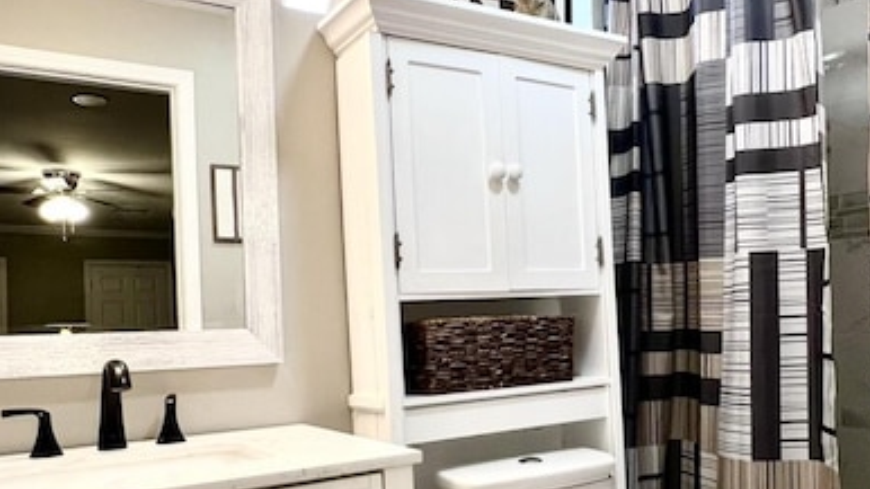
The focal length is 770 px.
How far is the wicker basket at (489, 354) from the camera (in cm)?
179.3
